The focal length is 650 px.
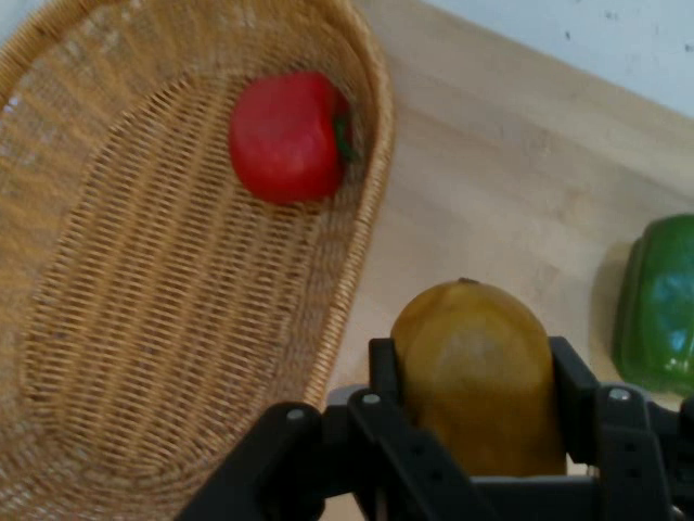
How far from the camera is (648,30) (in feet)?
1.322

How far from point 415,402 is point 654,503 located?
0.235 feet

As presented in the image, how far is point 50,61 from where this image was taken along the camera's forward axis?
0.421 m

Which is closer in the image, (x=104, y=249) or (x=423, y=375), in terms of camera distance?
(x=423, y=375)

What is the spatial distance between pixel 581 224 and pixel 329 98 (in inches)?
6.33

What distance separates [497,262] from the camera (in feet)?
1.248

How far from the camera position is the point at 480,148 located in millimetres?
406

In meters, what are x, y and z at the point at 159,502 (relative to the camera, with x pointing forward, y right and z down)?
(0.368, -0.104, 0.135)

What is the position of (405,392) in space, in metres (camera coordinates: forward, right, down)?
(0.164, 0.014, 0.033)

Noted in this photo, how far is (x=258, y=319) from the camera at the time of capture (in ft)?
1.294

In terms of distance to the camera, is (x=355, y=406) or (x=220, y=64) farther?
(x=220, y=64)

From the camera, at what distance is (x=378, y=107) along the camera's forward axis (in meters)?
0.345

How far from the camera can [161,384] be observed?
1.294 ft

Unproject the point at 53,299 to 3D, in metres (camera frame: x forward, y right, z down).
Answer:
(0.425, -0.189, 0.025)

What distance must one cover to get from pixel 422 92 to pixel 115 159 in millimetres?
211

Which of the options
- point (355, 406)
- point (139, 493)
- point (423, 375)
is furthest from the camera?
point (139, 493)

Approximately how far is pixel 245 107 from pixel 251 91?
0.037 feet

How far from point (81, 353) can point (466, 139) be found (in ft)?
0.898

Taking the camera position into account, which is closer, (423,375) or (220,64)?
(423,375)

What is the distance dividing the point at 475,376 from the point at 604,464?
5.3 cm

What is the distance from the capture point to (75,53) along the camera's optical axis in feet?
1.396

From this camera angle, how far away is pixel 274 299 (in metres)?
0.395

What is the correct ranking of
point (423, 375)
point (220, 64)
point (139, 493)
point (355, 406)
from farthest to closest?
point (220, 64)
point (139, 493)
point (423, 375)
point (355, 406)
